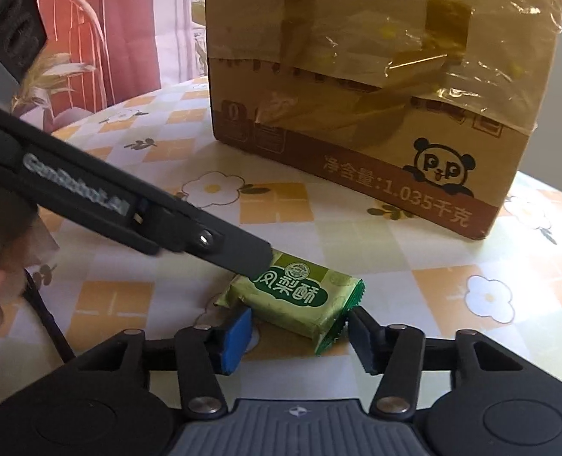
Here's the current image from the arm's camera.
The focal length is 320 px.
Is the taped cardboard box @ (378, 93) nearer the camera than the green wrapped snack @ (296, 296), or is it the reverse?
the green wrapped snack
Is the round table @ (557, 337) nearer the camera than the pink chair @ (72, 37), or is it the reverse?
the round table
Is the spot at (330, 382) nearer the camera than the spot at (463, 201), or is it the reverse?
the spot at (330, 382)
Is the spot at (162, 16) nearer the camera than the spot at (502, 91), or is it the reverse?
the spot at (502, 91)
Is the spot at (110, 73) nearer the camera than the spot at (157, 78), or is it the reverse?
the spot at (110, 73)
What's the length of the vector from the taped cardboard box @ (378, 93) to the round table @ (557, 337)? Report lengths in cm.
20.7cm
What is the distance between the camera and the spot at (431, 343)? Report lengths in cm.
8.7cm
